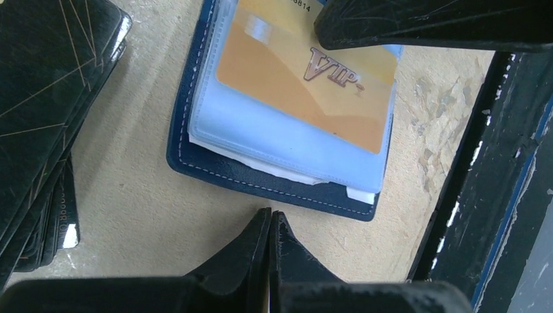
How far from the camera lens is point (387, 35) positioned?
11.0cm

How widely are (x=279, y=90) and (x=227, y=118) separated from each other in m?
0.025

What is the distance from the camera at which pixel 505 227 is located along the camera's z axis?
235mm

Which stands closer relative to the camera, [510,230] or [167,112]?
[167,112]

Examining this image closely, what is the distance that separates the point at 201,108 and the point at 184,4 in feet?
0.151

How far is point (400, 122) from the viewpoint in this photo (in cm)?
18.3

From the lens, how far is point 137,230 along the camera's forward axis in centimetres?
13.3

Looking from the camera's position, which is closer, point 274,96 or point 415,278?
point 274,96

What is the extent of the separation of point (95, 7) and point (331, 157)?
0.099 m

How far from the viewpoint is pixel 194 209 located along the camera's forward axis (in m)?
0.142

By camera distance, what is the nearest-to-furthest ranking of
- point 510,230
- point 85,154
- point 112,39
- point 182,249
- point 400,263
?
point 112,39 → point 85,154 → point 182,249 → point 400,263 → point 510,230

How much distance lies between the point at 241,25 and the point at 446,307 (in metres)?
0.115

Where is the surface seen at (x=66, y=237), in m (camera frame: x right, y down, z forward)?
(-0.081, 0.031, 0.122)

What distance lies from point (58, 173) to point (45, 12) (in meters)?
0.045

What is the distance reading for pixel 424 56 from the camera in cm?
18.2

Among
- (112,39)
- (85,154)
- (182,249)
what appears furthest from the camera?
(182,249)

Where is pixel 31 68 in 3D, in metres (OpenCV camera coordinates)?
(-0.067, -0.024, 0.087)

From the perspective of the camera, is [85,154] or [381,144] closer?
[85,154]

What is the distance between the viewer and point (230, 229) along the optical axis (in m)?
0.150

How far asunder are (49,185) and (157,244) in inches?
2.10

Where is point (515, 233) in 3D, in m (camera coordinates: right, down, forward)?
(0.192, 0.061, 0.240)

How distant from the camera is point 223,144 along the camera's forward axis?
0.118 metres

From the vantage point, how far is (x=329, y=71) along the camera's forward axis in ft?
0.447
